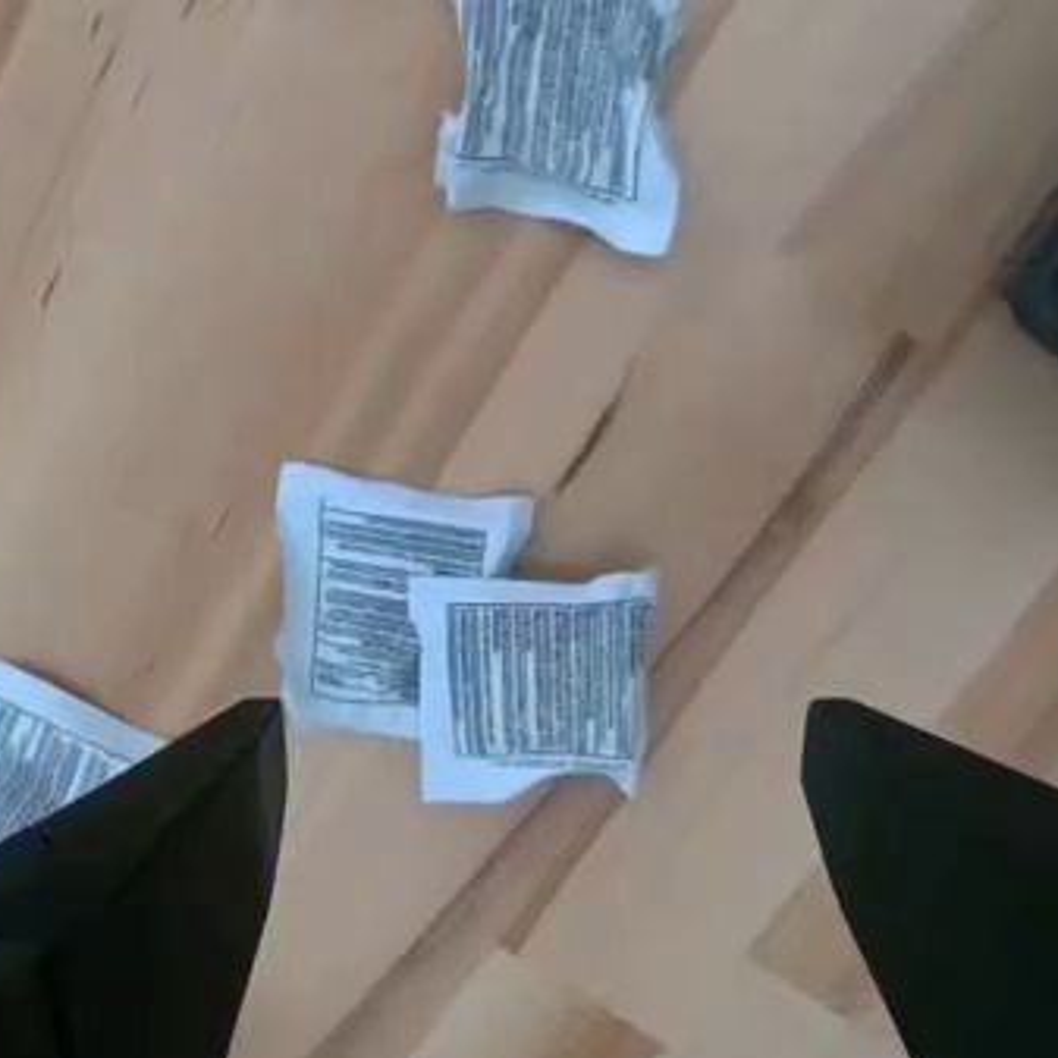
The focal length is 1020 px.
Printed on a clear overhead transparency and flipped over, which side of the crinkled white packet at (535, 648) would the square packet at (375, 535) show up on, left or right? Right.
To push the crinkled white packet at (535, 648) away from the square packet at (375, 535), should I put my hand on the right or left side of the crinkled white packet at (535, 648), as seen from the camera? Left.
